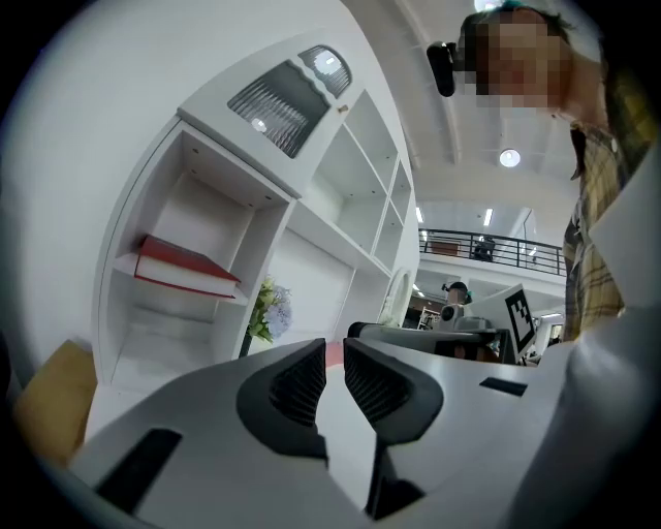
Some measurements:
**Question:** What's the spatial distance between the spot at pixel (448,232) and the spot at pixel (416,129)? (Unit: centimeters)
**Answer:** 299.6 centimeters.

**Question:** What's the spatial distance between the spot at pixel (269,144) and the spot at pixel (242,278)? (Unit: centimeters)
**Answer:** 30.6 centimeters.

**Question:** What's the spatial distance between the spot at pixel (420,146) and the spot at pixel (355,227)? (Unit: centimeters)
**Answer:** 325.3 centimeters.

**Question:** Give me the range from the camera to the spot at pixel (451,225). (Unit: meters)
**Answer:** 3.872 meters.

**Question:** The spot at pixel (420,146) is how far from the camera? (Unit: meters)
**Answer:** 2.437 meters.

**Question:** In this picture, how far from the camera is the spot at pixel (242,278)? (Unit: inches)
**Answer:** 13.9 inches.

